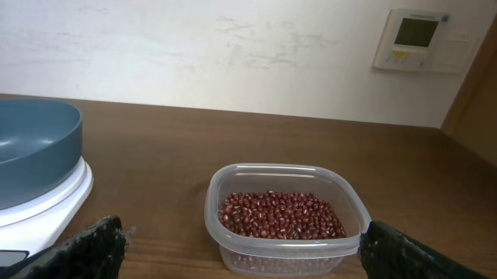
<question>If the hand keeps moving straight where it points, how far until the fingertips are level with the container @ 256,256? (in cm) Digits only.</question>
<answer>9</answer>
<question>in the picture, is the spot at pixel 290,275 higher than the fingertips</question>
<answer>no</answer>
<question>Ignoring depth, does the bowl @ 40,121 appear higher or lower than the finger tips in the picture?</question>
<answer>higher</answer>
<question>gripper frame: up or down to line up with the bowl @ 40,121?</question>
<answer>down</answer>
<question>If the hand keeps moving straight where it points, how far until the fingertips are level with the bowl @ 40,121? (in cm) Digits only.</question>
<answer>25</answer>
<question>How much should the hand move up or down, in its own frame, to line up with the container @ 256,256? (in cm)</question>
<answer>12 down</answer>
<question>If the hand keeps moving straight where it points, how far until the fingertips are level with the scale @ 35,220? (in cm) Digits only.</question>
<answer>13</answer>
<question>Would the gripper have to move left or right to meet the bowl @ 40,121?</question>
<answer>left</answer>
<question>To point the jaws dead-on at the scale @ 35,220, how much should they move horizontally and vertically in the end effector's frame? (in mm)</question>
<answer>222 left, 115 down</answer>
